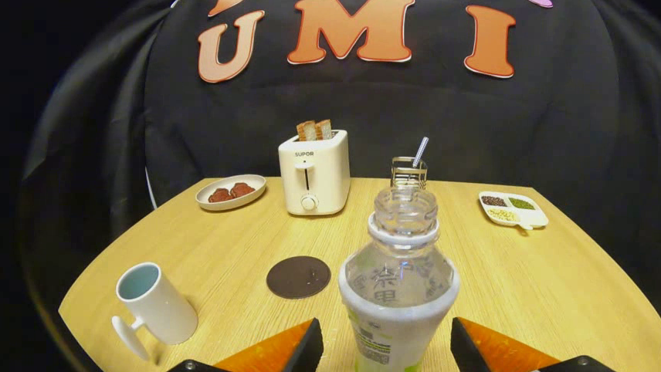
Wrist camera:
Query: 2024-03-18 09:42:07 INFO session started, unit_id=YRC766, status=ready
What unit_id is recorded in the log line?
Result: YRC766
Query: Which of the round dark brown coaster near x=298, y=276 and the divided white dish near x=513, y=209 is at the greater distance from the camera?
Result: the divided white dish
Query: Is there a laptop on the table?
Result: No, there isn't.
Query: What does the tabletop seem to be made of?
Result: Light-coloured wood
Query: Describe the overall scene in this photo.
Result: A light wooden table holds a white toaster with bread in it, a clear plastic bottle, a mug, a dark round coaster, a plate of brown food and a divided dish. Black fabric hangs behind the table, with large orange letters on it. Black and orange gripper parts show along the bottom edge.
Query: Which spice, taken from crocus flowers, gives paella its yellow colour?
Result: Saffron
